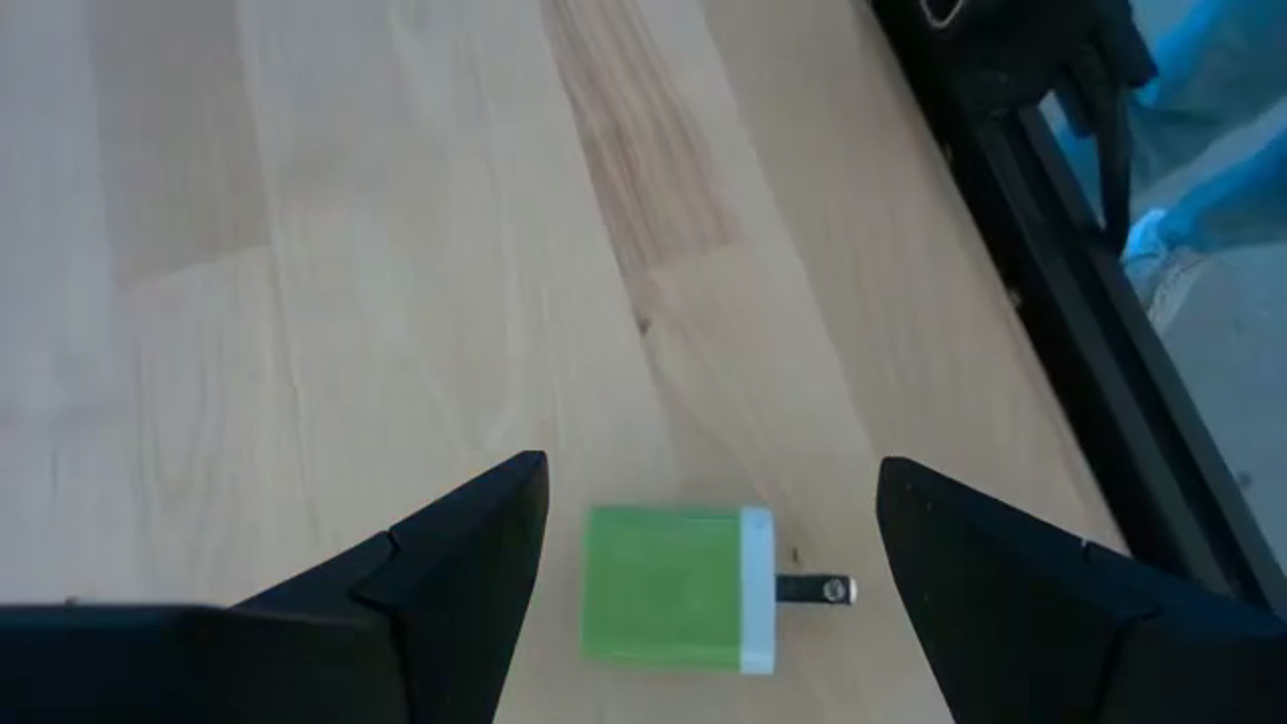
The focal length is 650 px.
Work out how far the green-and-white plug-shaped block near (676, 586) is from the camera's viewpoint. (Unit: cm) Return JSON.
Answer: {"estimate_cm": 14.0}
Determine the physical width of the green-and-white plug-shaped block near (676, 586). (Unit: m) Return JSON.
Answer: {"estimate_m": 0.042}
